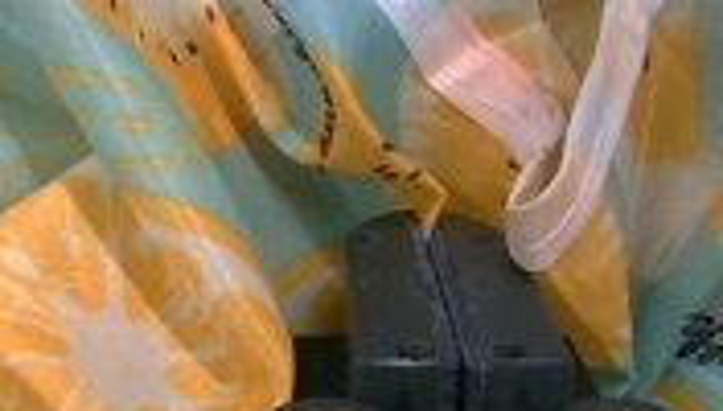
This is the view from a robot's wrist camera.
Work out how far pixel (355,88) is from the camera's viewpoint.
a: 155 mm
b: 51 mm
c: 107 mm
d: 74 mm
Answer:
c
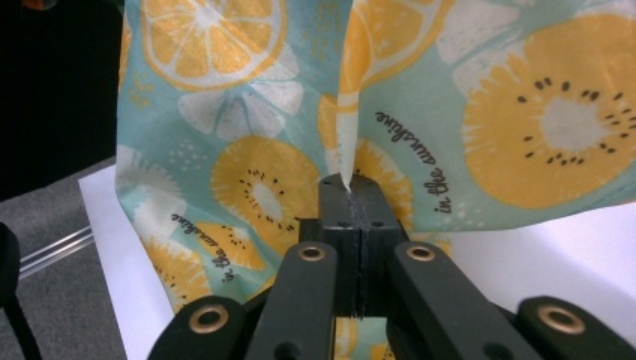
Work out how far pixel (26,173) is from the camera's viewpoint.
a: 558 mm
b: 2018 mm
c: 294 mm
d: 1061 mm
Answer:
d
